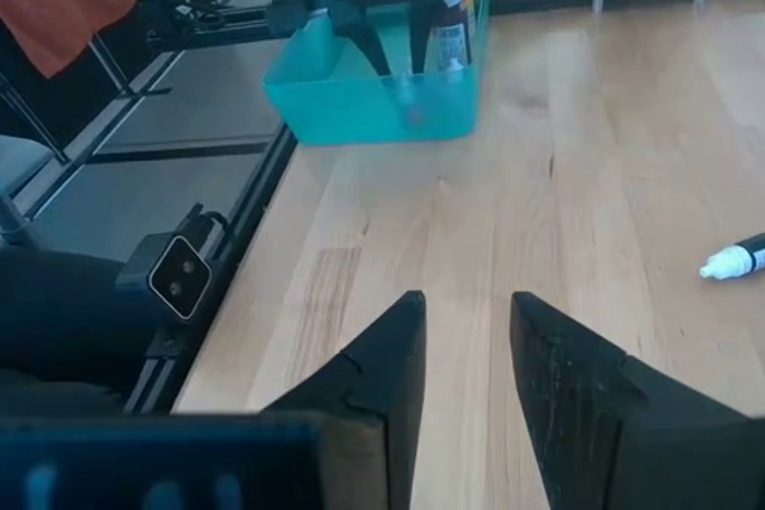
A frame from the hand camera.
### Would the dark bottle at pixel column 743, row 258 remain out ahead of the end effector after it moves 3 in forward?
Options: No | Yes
Yes

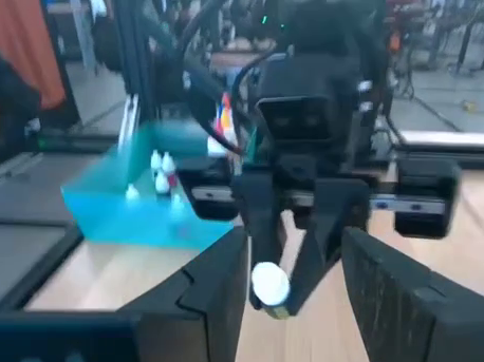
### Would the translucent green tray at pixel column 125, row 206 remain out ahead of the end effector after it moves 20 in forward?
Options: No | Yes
No

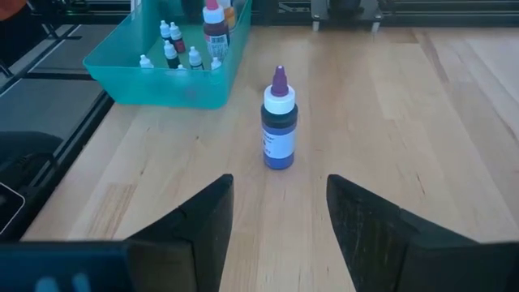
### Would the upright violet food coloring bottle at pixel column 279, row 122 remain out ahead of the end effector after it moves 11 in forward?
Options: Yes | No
No

